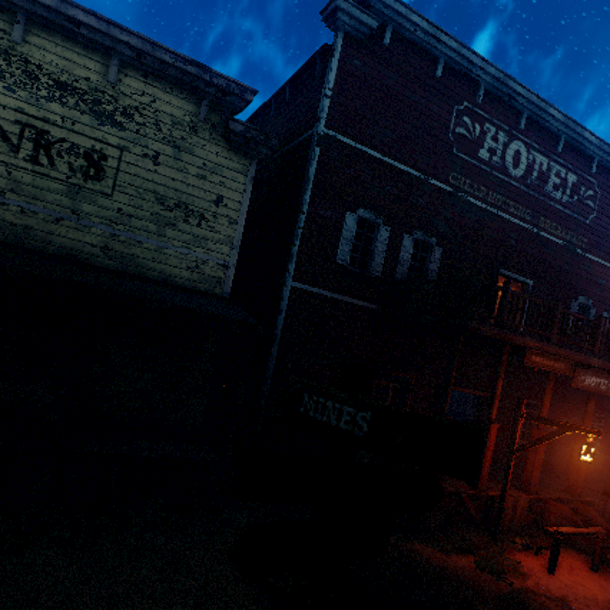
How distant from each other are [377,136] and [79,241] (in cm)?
810

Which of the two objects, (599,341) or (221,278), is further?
(599,341)

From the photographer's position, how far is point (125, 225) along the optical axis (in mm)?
9663

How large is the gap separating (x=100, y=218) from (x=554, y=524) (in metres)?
13.2

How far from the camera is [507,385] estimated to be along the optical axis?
50.9ft

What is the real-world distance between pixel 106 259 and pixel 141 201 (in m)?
1.45

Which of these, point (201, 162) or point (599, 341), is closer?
point (201, 162)

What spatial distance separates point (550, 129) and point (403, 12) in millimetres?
6850

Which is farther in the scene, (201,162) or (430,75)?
(430,75)

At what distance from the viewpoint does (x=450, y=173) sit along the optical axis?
1411 centimetres

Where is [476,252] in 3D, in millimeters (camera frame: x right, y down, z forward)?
(5331, -1596, 14693)

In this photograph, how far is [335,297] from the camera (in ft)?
40.2

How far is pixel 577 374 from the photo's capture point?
1190 cm

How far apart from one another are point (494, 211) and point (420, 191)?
308cm

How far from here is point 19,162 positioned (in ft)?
28.8

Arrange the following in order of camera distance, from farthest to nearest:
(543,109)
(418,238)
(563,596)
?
(543,109)
(418,238)
(563,596)

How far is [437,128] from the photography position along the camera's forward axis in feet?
45.4

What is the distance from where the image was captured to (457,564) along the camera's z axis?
28.1 feet

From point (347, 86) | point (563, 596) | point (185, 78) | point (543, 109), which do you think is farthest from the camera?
point (543, 109)

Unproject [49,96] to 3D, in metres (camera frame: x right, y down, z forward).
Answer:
(-4.95, -4.00, 9.02)

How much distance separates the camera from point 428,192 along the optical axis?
1371 centimetres

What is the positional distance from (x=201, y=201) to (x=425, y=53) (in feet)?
26.5

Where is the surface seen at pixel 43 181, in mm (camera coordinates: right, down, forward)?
(-5103, -2388, 8965)
